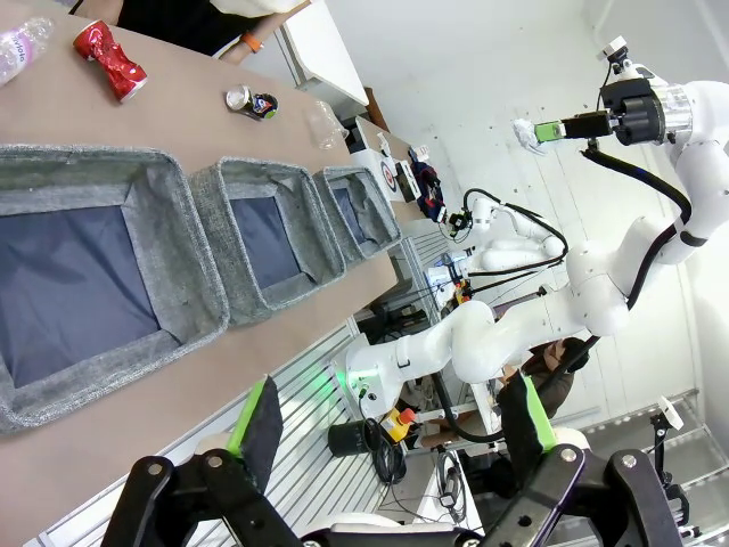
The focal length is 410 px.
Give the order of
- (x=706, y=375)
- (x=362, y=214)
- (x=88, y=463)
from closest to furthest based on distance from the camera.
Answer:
1. (x=88, y=463)
2. (x=362, y=214)
3. (x=706, y=375)

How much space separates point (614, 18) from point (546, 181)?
1.54 metres

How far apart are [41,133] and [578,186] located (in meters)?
3.59

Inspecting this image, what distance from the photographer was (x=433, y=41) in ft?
10.00

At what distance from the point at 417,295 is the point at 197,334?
167.7cm

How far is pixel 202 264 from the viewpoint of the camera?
447mm

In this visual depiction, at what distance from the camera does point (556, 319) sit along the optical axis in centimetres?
80.2

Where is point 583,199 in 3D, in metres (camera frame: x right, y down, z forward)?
(1.847, -0.675, 3.147)

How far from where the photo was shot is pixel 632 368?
10.480 feet

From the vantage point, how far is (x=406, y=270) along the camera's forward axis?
2.01 m

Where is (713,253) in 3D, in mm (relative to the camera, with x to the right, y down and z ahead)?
(2474, -184, 2199)

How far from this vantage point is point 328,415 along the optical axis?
0.94 metres

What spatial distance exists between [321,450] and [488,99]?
3.33m

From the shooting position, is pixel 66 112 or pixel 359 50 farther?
pixel 359 50

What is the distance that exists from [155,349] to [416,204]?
2143mm

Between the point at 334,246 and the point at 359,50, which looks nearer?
the point at 334,246

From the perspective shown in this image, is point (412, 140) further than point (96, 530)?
Yes

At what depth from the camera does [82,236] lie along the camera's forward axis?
37.5 centimetres

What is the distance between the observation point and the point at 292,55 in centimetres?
119.4

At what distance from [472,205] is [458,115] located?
5.751 ft

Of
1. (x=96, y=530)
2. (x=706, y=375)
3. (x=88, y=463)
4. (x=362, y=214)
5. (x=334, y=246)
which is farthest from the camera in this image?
(x=706, y=375)

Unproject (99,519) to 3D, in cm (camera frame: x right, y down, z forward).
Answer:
(-34.4, 30.9, 38.8)

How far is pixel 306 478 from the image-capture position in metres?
0.80
